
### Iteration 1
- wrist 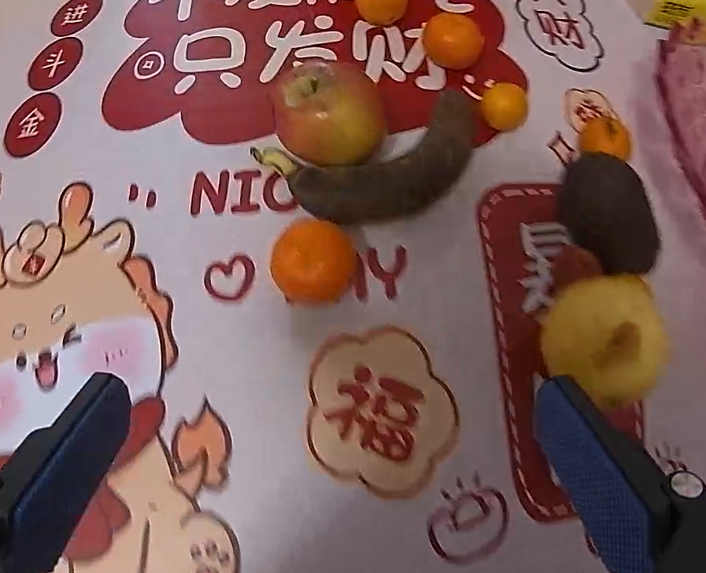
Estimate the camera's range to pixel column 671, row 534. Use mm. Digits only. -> 61
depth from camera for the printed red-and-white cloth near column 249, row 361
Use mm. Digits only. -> 260
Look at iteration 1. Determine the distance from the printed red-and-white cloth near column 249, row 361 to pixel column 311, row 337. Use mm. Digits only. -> 37

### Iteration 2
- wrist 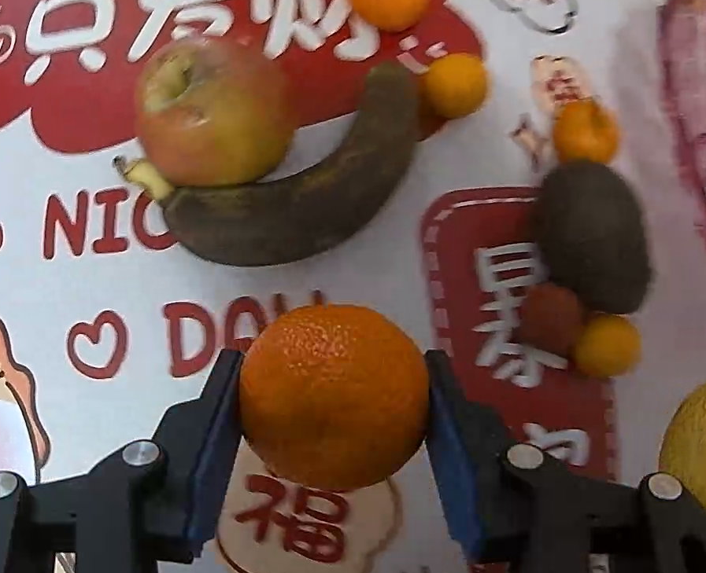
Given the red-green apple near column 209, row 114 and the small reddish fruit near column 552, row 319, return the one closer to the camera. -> red-green apple
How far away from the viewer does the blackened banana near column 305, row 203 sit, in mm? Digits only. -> 190
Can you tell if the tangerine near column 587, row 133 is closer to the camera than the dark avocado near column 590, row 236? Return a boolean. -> False
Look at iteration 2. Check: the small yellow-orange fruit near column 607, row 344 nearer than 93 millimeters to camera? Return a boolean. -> False
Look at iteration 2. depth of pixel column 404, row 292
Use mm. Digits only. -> 219
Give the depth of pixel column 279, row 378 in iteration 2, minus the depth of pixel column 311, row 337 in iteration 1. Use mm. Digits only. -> -167
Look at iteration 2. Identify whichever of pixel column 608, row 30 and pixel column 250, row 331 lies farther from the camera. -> pixel column 608, row 30
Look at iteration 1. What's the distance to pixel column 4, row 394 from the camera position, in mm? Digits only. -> 242
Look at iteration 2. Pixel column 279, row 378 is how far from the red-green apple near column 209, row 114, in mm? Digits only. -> 107
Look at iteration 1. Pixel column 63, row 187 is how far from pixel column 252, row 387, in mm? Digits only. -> 195
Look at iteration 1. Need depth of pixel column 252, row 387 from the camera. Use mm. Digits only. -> 256
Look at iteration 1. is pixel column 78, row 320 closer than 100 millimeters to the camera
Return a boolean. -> False
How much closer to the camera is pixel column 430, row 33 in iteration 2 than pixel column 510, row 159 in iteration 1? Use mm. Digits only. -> 57
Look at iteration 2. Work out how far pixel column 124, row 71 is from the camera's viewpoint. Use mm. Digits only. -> 216
